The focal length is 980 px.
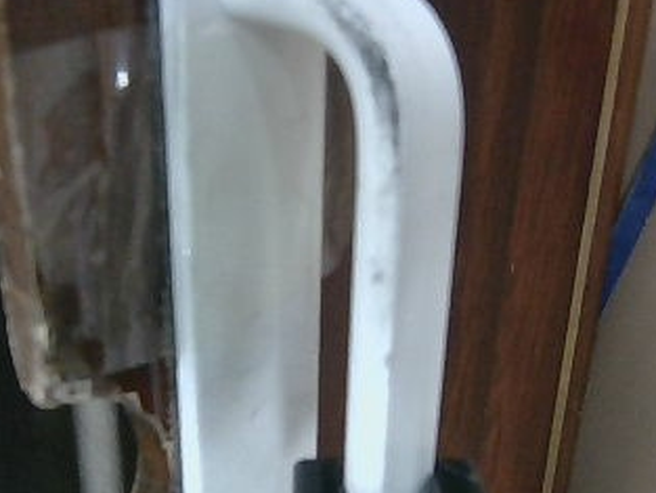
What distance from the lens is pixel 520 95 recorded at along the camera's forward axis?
0.228m

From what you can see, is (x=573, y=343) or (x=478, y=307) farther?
(x=573, y=343)

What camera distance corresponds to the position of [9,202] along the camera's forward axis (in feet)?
0.437

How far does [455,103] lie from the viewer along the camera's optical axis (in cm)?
12.5

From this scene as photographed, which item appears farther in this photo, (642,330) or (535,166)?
(642,330)

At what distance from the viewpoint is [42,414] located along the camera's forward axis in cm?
15.6

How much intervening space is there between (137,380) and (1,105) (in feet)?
0.160

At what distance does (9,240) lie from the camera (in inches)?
5.34

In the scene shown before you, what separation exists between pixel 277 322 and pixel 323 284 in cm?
1.3

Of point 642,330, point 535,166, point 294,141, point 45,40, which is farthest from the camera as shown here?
point 642,330

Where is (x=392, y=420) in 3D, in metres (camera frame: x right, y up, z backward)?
(0.009, -0.024, -0.133)

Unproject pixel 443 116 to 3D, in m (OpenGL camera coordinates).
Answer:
(0.014, 0.016, -0.124)

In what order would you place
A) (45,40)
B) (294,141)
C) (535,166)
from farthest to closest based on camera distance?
(535,166) > (294,141) > (45,40)

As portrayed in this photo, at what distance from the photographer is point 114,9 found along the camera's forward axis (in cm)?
13.1

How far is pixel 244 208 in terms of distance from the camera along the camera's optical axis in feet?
0.478

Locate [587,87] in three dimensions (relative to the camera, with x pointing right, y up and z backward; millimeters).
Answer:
(65, 40, -247)

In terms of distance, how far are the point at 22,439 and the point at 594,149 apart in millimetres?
168

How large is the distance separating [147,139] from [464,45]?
0.090m

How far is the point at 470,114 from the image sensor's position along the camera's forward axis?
21.6 centimetres

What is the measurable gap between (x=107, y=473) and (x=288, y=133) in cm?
6.9

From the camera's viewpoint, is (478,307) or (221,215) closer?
(221,215)

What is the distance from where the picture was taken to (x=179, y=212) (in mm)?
141

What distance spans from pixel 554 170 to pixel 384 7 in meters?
0.137
